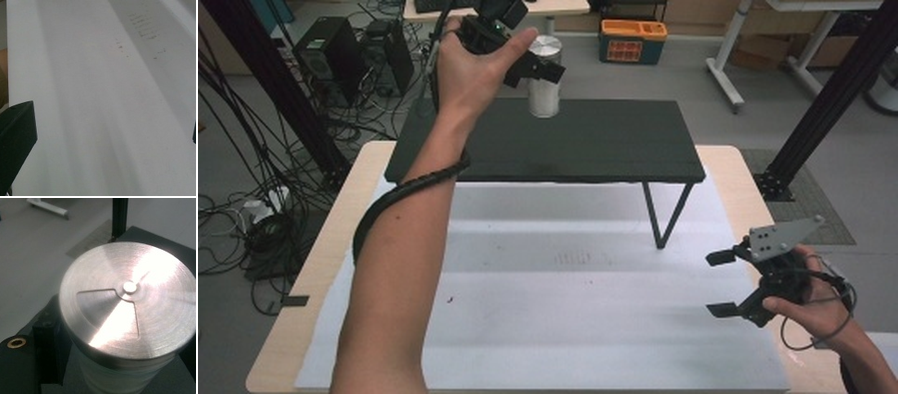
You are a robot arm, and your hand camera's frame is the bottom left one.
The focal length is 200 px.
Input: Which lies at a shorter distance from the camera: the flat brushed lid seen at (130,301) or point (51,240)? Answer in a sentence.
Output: The flat brushed lid seen at (130,301) and point (51,240) differ in depth, and the closer of them is the flat brushed lid seen at (130,301).
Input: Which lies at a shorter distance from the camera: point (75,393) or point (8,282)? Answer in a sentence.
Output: Point (75,393) and point (8,282) differ in depth, and the closer of them is point (75,393).
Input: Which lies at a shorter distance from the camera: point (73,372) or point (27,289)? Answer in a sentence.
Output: Point (73,372) and point (27,289) differ in depth, and the closer of them is point (73,372).
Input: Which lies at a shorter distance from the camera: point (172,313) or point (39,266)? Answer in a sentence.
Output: Point (172,313) and point (39,266) differ in depth, and the closer of them is point (172,313).
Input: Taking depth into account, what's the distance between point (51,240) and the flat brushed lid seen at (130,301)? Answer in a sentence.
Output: Taking depth into account, point (51,240) and the flat brushed lid seen at (130,301) are 177.1 centimetres apart.
